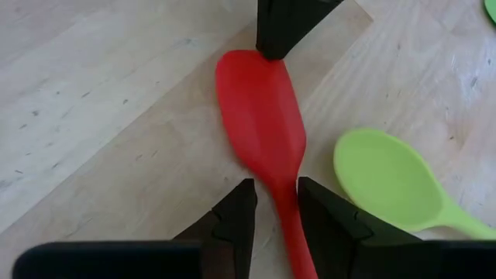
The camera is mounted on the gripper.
<question>Which edge should a side-to-side scan start from, right or left, if the thin red silicone spatula at [262, 121] is meant to come after the light green spoon at [386, 178]?
[a] right
[b] left</question>
<answer>[a]</answer>
<question>Asked to hand over the left-hand one of the two as seen in the picture, which would you give, the thin red silicone spatula at [262, 121] or the light green spoon at [386, 178]?
[a] the thin red silicone spatula
[b] the light green spoon</question>
<answer>[a]</answer>
<question>Trimming the picture strip by strip from its top, does the thin red silicone spatula at [262, 121] survive longer than the light green spoon at [386, 178]?
[a] no
[b] yes</question>
<answer>[a]</answer>
